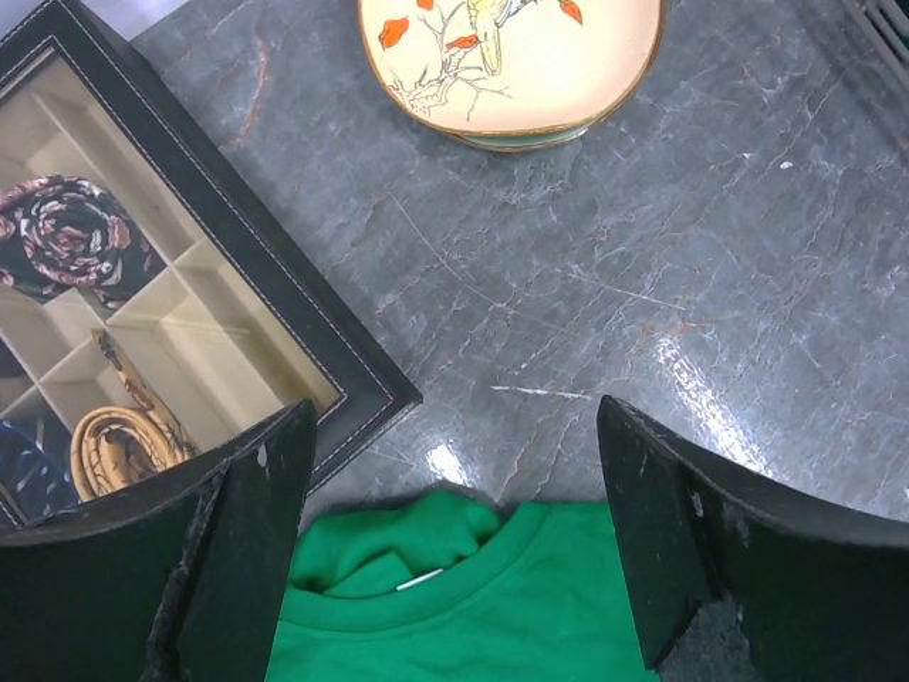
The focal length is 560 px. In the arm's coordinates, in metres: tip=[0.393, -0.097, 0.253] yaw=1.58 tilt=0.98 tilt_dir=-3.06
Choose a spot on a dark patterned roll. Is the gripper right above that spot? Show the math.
Dark patterned roll: at (67, 235)
Going straight down, the gripper lands at: (495, 403)
Error right in the image ≈ -0.260 m
Error up in the image ≈ 0.104 m
Image right, in the arm's axes = (cos(yaw), sin(yaw)) = (cos(1.58), sin(1.58)) = (-0.009, 1.000)
Image up, in the arm's axes = (-sin(yaw), cos(yaw)) = (-1.000, -0.009)
Move = error right * image right + error up * image up = -0.260 * (-0.009, 1.000) + 0.104 * (-1.000, -0.009) = (-0.102, -0.261) m
New position = tip + move = (0.393, -0.097) + (-0.102, -0.261) = (0.291, -0.358) m
Distance to move = sqrt((-0.102)^2 + (-0.261)^2) = 0.280 m
Lined up (within 0.02 m)? 0.280 >= 0.02, so no
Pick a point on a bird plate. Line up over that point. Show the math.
Bird plate: at (503, 74)
Going straight down, the gripper lands at: (495, 403)
Error right in the image ≈ 0.009 m
Error up in the image ≈ 0.223 m
Image right, in the arm's axes = (cos(yaw), sin(yaw)) = (cos(1.58), sin(1.58)) = (-0.009, 1.000)
Image up, in the arm's axes = (-sin(yaw), cos(yaw)) = (-1.000, -0.009)
Move = error right * image right + error up * image up = 0.009 * (-0.009, 1.000) + 0.223 * (-1.000, -0.009) = (-0.223, 0.007) m
New position = tip + move = (0.393, -0.097) + (-0.223, 0.007) = (0.170, -0.090) m
Distance to move = sqrt((-0.223)^2 + 0.007^2) = 0.223 m
Already lined up (within 0.02 m)? 0.223 >= 0.02, so no
